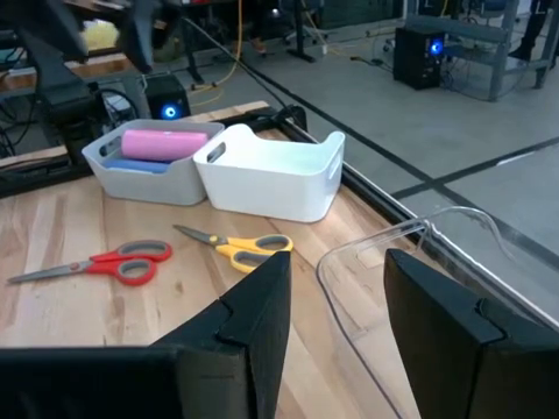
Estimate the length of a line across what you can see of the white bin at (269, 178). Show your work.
Actual size ~ 19.9 cm
Edges: (198, 167), (340, 178)
Size in the image = sqrt((340 - 198)**2 + (178 - 167)**2) = 142 px
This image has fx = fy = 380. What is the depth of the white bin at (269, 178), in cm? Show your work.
Distance = focal length * actual size / size in the image = 380 * 19.9 / 142 = 53.3 cm
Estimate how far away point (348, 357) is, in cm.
35.3
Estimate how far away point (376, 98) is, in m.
3.299
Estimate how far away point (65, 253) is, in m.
0.505
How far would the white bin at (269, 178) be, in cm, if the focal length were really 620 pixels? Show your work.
Distance = focal length * actual size / size in the image = 620 * 19.9 / 142 = 86.9 cm
